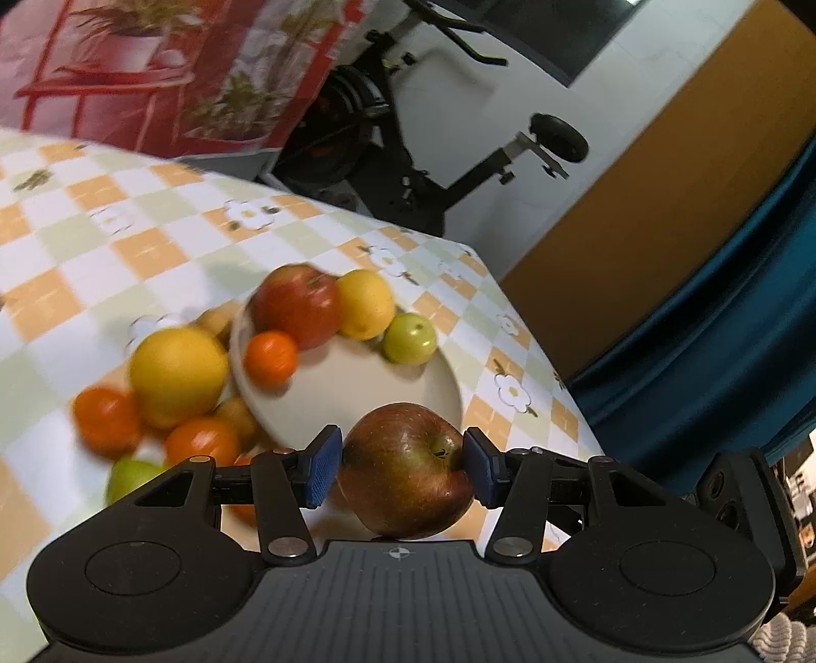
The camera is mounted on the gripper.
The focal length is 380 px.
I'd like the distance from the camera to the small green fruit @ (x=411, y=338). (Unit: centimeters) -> The small green fruit @ (x=411, y=338) sits about 32.2 cm away.
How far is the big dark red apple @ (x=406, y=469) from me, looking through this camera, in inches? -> 5.3 in, roughly.
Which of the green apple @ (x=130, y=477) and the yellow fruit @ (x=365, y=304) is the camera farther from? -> The yellow fruit is the farther one.
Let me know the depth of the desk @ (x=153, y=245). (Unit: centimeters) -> About 26.9 cm.
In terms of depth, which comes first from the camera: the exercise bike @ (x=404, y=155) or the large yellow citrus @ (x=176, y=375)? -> The closer one is the large yellow citrus.
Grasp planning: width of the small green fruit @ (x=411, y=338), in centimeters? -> It measures about 4.8 cm.
